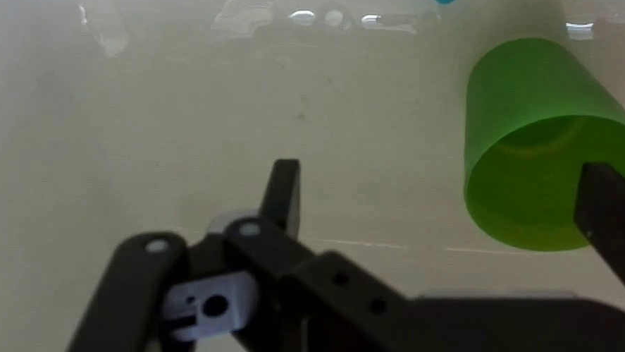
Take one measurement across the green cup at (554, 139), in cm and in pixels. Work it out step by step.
Real span: about 7.5 cm
Edges: (471, 217), (606, 92)
Span in pixels = sqrt((606 - 471)^2 + (217 - 92)^2) = 184 px
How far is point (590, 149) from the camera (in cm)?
24.8
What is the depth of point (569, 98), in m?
0.199
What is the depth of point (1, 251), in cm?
25.4
